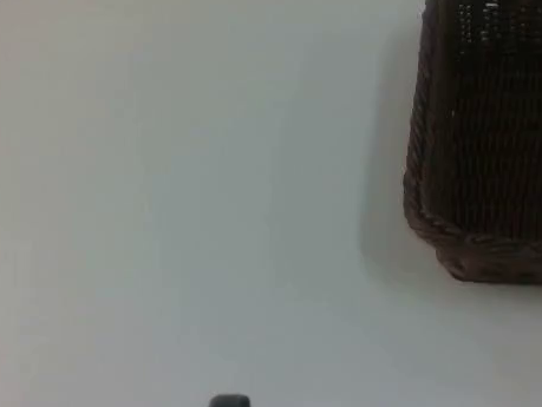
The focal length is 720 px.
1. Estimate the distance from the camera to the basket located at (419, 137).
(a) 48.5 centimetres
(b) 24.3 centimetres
(a) 48.5 centimetres
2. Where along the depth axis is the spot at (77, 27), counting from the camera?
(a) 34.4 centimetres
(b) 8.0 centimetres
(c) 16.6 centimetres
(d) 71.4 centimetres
(d) 71.4 centimetres
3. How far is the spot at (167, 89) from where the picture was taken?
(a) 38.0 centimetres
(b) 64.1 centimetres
(b) 64.1 centimetres
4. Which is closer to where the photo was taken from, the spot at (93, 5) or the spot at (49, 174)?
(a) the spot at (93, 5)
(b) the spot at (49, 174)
(b) the spot at (49, 174)
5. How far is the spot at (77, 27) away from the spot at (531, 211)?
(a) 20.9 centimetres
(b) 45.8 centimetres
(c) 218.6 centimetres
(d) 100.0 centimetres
(b) 45.8 centimetres
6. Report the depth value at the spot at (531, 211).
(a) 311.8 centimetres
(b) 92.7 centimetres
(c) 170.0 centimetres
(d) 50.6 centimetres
(d) 50.6 centimetres
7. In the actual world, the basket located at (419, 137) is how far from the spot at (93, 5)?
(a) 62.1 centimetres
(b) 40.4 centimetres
(b) 40.4 centimetres
